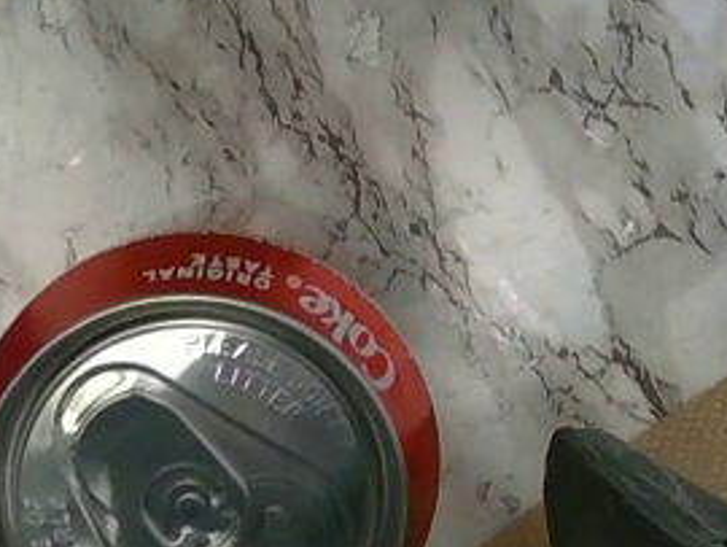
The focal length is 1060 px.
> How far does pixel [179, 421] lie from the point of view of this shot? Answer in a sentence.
From where the picture was taken, pixel [179, 421] is about 12.7 centimeters away.
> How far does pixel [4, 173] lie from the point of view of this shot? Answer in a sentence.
From where the picture was taken, pixel [4, 173] is about 23.4 centimeters away.
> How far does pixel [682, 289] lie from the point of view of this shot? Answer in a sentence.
From where the picture was taken, pixel [682, 289] is about 24.7 centimeters away.
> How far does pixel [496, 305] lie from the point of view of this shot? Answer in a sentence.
From where the picture was taken, pixel [496, 305] is about 24.5 centimeters away.
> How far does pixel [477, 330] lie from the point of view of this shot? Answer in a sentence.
From where the picture was taken, pixel [477, 330] is about 24.5 centimeters away.
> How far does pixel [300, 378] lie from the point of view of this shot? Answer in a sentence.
From where the picture was taken, pixel [300, 378] is about 13.0 centimeters away.
